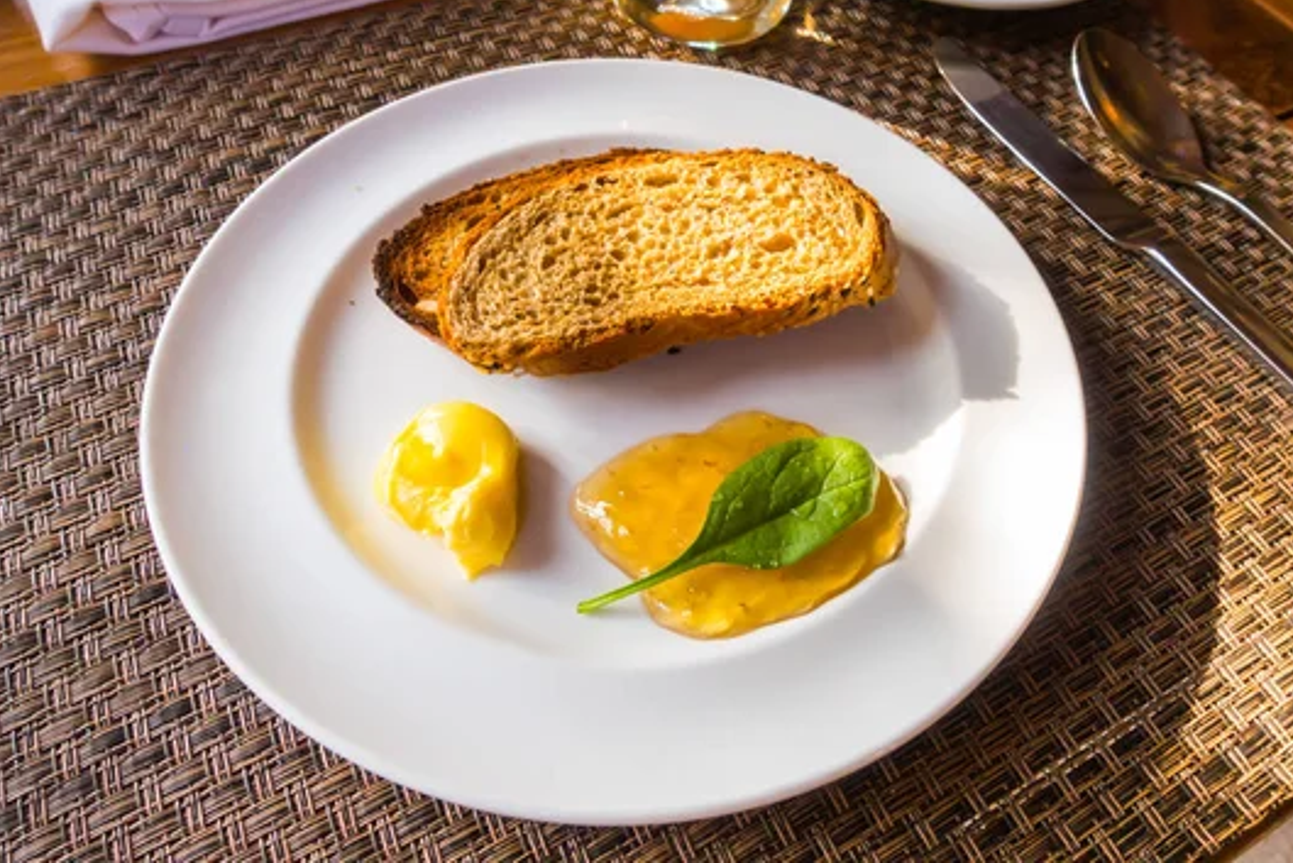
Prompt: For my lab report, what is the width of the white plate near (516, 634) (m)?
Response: 0.254 metres

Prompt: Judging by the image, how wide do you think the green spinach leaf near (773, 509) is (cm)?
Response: 2.9 centimetres

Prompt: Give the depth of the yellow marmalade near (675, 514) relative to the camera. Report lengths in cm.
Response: 40.6 centimetres

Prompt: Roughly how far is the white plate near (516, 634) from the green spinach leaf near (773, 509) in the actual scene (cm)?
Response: 7.3 centimetres

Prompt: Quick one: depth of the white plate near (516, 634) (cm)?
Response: 38.7 centimetres

